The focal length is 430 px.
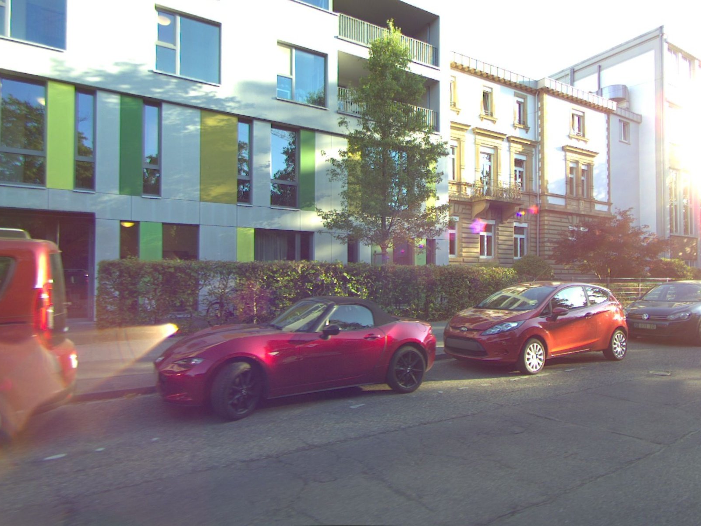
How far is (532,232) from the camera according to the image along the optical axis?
2551 centimetres

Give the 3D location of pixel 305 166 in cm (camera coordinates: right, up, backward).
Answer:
(-171, 350, -1632)

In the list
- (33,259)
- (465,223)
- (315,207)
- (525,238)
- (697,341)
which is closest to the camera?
(33,259)

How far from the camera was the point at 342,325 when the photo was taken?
214 inches

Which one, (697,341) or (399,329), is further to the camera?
(697,341)

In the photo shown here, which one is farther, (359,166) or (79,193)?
(359,166)

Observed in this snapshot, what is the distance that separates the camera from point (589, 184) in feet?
90.6

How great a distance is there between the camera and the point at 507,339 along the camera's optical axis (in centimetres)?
680

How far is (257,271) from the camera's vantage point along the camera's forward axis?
11.1 meters

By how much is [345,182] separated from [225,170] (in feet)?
13.8

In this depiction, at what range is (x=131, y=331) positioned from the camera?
30.7ft

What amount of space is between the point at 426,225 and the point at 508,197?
36.3 ft

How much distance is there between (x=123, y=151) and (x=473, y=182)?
16535mm

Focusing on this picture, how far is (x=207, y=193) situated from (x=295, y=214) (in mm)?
3227

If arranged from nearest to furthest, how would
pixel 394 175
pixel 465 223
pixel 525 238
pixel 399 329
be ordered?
pixel 399 329
pixel 394 175
pixel 465 223
pixel 525 238

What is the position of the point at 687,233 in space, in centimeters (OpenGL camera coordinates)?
(2449, 203, -3137)

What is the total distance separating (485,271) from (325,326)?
11017 millimetres

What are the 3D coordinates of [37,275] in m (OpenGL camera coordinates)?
(-2.78, -0.10, -3.82)

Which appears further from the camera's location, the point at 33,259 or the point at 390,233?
the point at 390,233

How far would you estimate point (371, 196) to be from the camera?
13105mm

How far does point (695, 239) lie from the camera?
105ft

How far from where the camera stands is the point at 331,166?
47.9 feet

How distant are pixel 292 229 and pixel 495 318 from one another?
408 inches
